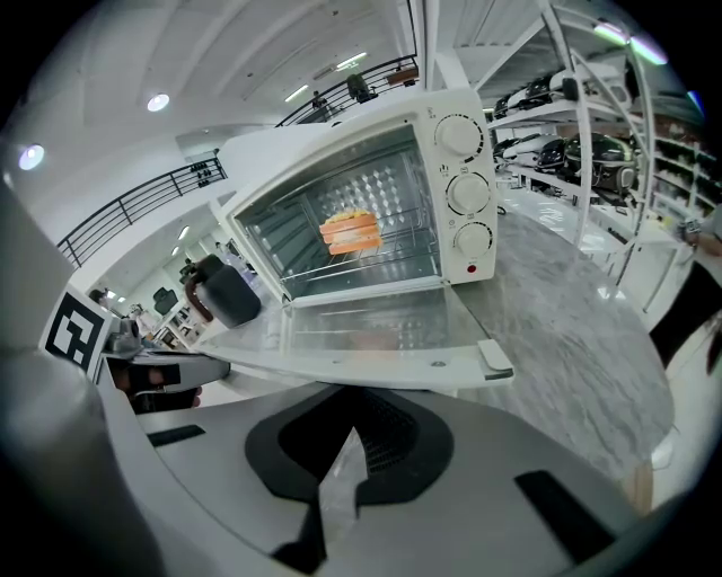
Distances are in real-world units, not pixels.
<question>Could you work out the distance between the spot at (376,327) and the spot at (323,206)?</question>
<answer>38.1 cm</answer>
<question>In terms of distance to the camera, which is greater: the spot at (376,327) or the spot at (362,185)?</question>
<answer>The spot at (362,185)</answer>
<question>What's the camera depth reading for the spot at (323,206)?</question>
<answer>45.6 cm</answer>
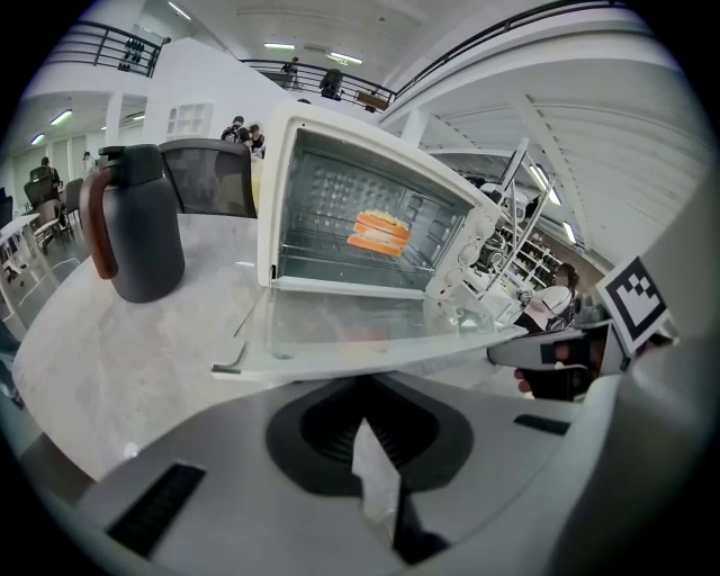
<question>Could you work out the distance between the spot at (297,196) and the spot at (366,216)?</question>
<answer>22.7 cm</answer>
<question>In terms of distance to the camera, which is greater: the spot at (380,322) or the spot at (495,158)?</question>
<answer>The spot at (495,158)</answer>
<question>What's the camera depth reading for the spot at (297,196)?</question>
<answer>39.0 cm</answer>
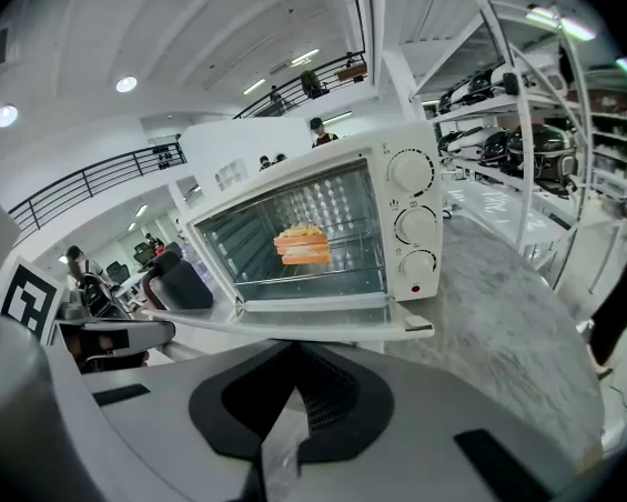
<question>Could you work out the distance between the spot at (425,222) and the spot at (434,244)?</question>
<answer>3.9 cm</answer>
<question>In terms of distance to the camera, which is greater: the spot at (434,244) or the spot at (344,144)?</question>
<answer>The spot at (434,244)</answer>
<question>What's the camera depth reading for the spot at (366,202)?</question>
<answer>41.1 cm</answer>
